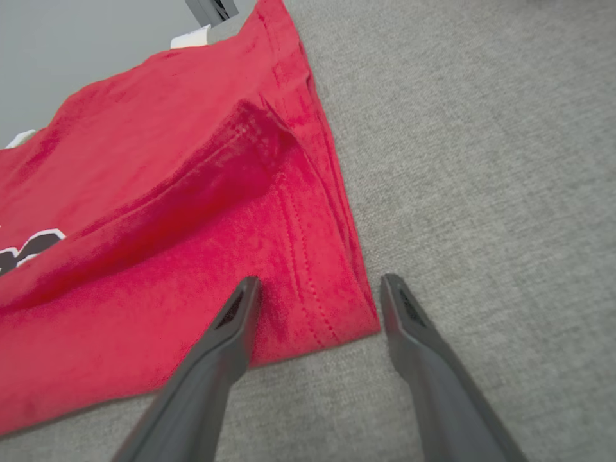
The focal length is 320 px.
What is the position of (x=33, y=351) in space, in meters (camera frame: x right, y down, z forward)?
(-0.114, 0.050, 0.127)

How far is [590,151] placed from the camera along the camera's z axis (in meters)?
0.10

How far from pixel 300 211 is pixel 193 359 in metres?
0.06

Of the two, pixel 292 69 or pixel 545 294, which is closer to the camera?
pixel 545 294

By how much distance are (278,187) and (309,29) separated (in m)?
0.13

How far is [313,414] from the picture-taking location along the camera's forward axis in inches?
3.31

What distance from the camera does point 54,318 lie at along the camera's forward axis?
0.13m

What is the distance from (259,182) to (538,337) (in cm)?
10.1

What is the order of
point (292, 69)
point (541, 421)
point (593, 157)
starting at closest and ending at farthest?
point (541, 421)
point (593, 157)
point (292, 69)

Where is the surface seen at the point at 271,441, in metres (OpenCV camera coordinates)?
(-0.010, 0.059, 0.084)

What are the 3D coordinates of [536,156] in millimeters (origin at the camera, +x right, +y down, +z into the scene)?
(74, -24, 101)

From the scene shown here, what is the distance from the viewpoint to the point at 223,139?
4.36 inches

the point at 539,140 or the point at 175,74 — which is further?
the point at 175,74

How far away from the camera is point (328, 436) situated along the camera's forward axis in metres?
0.08

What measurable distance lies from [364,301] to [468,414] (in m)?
0.04

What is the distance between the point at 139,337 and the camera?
115 mm

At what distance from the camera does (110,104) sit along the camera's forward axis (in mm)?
226

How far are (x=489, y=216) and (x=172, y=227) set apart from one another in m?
0.11

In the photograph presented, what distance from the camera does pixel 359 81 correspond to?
15.2 centimetres

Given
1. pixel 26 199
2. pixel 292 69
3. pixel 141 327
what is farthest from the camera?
pixel 26 199

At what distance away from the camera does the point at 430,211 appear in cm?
10.3

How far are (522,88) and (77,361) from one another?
0.20m
